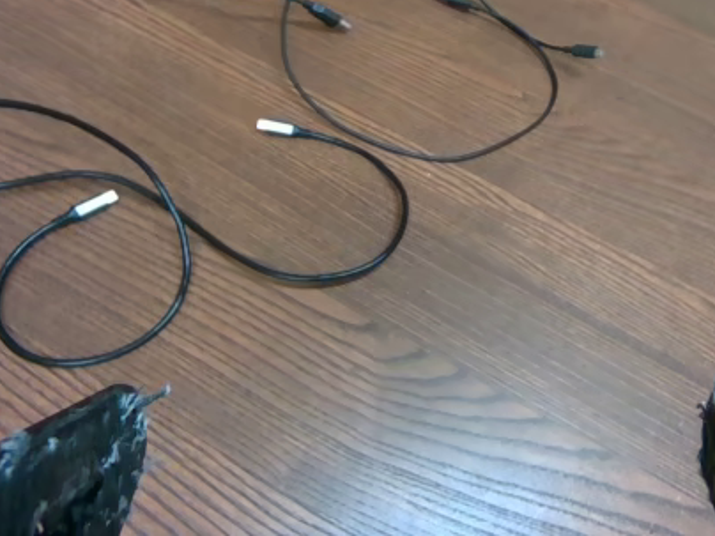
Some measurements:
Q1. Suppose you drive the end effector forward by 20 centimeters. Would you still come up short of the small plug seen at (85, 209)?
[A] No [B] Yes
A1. [B] Yes

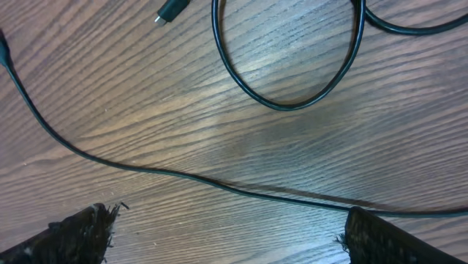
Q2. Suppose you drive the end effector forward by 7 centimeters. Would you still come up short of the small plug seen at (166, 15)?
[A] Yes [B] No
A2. [A] Yes

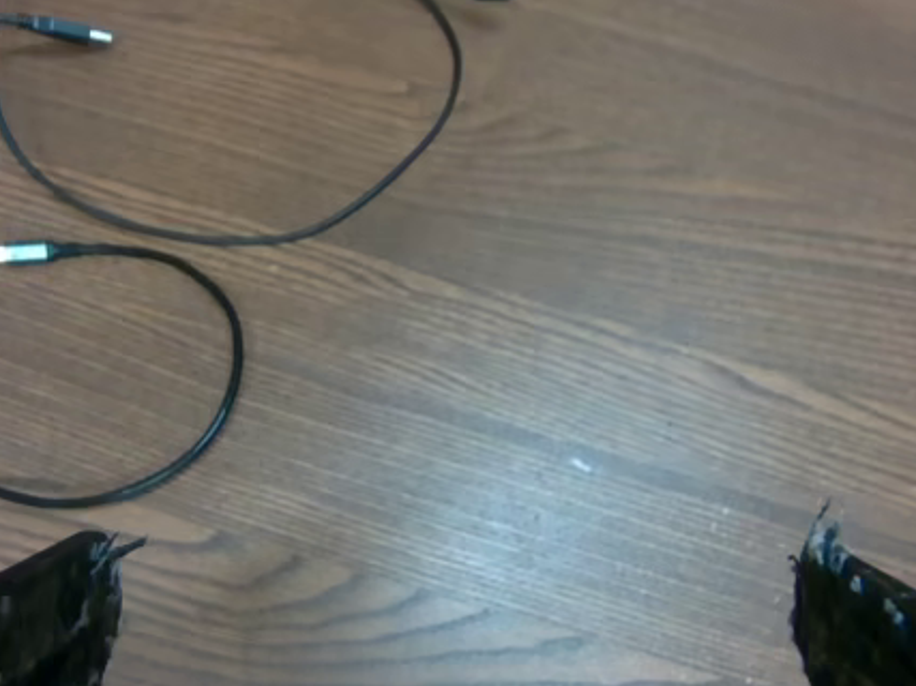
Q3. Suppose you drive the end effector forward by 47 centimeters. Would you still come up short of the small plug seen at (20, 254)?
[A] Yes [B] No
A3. [B] No

